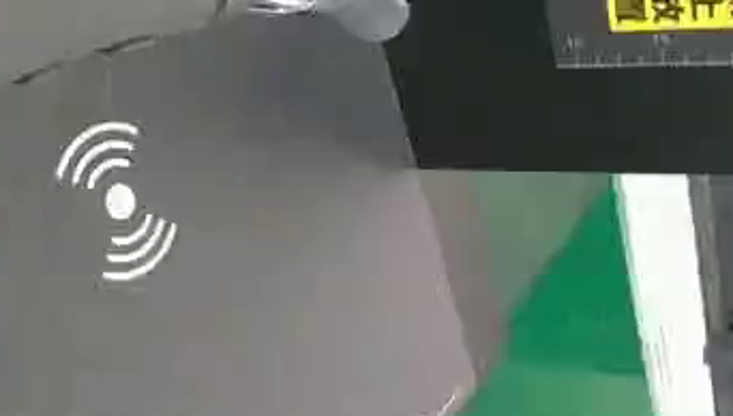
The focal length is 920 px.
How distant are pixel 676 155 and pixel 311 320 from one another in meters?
0.177

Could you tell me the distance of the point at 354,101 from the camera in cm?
43.8

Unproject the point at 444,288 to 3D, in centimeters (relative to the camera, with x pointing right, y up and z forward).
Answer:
(4.5, -4.5, 51.2)

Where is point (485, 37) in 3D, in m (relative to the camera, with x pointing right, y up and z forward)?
(0.055, 0.077, 0.415)

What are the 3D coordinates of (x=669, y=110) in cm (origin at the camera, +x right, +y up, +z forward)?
(13.0, 4.2, 37.9)

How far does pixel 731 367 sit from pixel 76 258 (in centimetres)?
306.9

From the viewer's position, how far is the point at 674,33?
362 mm

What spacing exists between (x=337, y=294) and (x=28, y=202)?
166 millimetres

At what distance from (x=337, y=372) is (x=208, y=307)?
0.300ft

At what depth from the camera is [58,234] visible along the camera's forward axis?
308mm

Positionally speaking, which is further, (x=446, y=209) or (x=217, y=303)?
(x=446, y=209)

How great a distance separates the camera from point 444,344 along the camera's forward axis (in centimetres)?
51.2

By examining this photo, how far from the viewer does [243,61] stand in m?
0.378

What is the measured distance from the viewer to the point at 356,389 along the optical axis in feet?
1.467

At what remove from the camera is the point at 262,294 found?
0.392 m

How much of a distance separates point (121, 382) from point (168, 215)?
6.1cm

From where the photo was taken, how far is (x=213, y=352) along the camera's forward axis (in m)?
0.369

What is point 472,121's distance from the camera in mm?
441

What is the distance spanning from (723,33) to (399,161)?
0.591 ft
